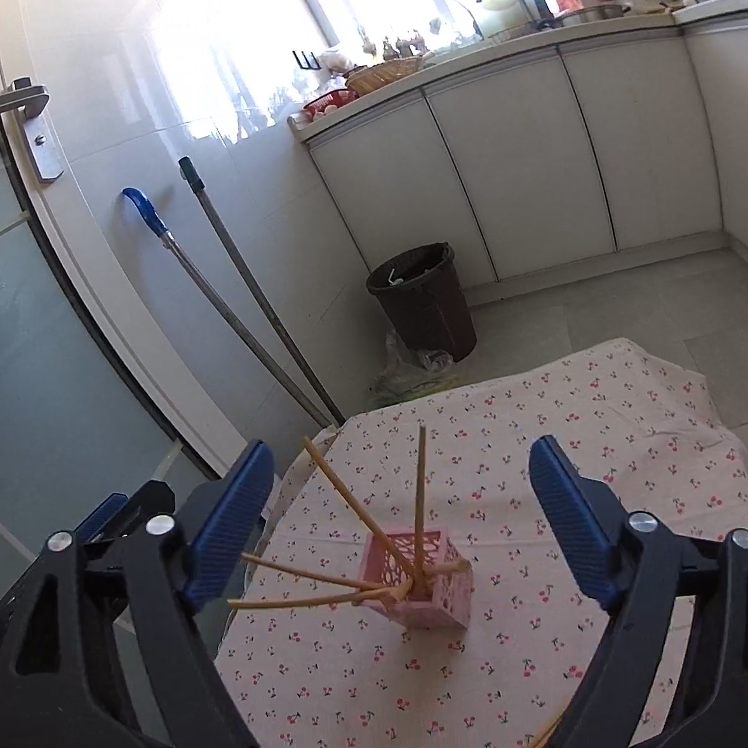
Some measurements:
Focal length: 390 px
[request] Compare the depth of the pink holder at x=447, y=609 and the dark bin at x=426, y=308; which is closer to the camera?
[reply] pink holder
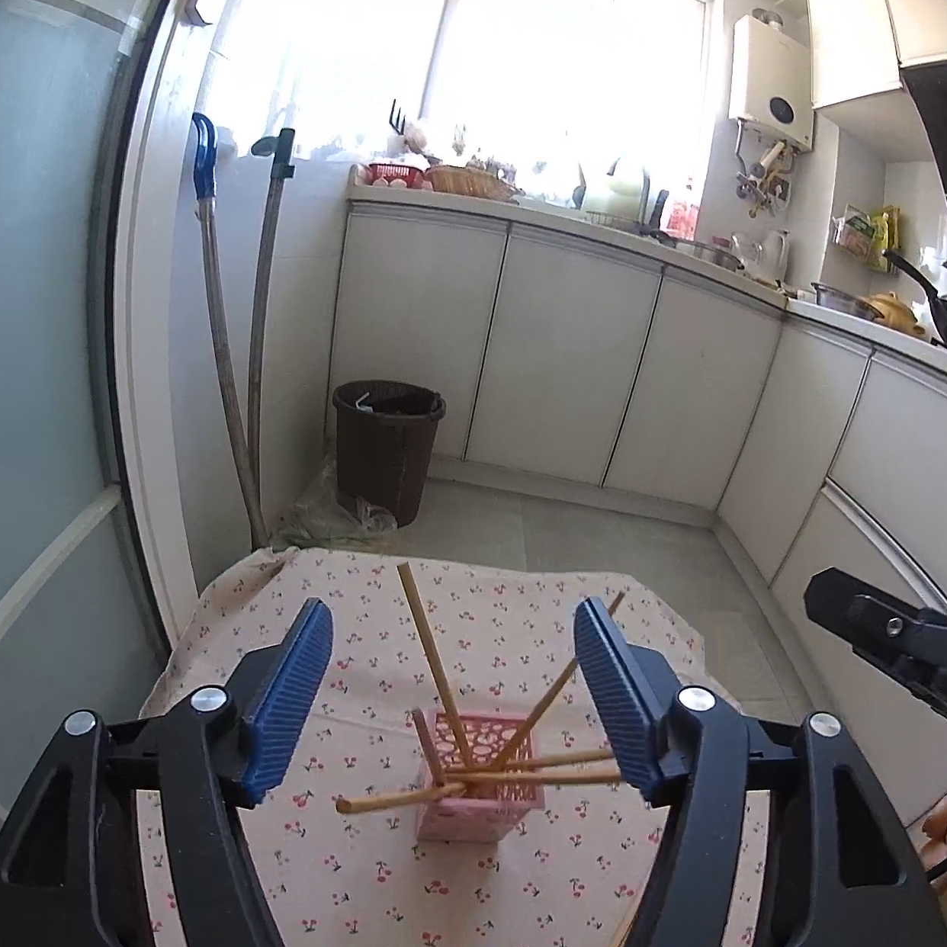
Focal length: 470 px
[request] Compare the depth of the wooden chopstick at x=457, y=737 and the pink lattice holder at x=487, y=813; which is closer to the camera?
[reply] pink lattice holder
